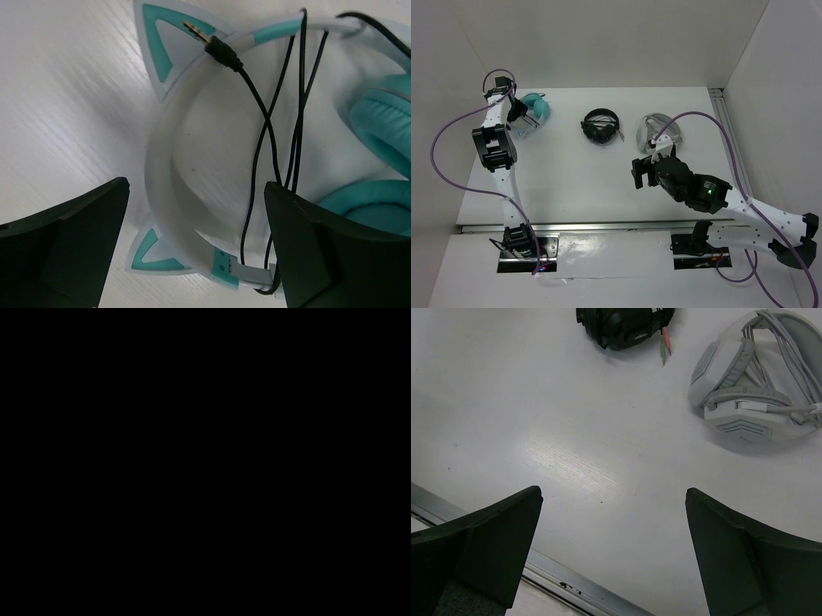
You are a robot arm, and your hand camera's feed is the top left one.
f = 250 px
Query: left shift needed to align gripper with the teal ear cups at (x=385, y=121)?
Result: No.
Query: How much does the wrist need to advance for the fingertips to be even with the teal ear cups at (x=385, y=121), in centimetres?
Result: 1.8 cm.
